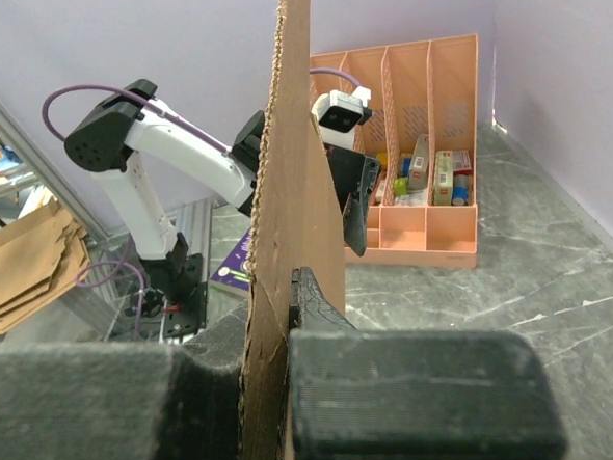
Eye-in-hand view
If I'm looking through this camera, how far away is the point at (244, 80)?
Around 860 millimeters.
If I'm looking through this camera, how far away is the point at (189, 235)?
Around 966 millimeters.
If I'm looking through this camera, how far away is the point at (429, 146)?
Around 769 millimeters.
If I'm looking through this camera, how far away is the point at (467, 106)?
Around 817 millimeters.
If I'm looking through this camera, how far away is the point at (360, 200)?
Around 473 millimeters.
